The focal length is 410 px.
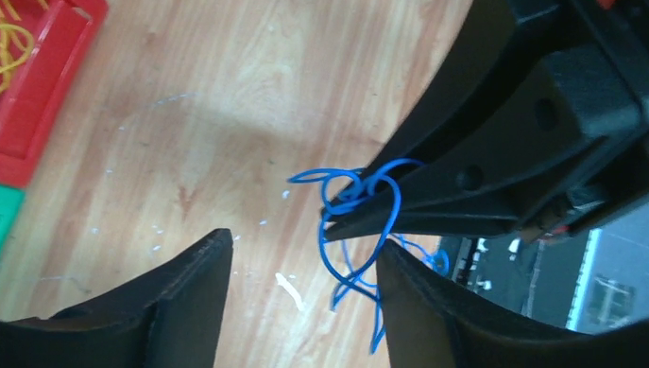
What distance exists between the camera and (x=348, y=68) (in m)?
0.32

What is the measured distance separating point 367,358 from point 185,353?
10.11 inches

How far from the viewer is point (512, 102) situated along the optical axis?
0.356 feet

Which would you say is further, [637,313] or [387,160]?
[637,313]

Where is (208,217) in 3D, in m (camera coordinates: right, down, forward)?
(-0.081, 0.023, 0.281)

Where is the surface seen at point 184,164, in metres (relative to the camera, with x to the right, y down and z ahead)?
(-0.096, -0.014, 0.276)

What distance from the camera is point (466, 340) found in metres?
0.07

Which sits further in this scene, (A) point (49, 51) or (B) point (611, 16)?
(A) point (49, 51)

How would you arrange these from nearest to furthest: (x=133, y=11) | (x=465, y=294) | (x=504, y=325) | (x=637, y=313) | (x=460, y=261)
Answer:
(x=504, y=325) → (x=465, y=294) → (x=133, y=11) → (x=460, y=261) → (x=637, y=313)

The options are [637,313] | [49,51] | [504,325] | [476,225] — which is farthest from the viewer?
[637,313]

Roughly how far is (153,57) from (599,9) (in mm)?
254

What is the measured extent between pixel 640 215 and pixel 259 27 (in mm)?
410

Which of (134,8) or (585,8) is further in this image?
(134,8)

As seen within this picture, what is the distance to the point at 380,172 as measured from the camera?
15.6cm

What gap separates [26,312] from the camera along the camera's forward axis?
0.24 m

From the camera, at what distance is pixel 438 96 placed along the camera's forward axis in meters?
0.14

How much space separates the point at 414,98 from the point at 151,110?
20.2cm

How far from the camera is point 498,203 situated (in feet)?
0.51

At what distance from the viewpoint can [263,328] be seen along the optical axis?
292 millimetres

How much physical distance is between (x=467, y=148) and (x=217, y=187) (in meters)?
0.20

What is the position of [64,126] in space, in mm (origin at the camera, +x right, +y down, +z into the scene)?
(-166, -37, 252)

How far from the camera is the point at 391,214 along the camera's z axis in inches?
6.09

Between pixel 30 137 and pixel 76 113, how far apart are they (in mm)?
44
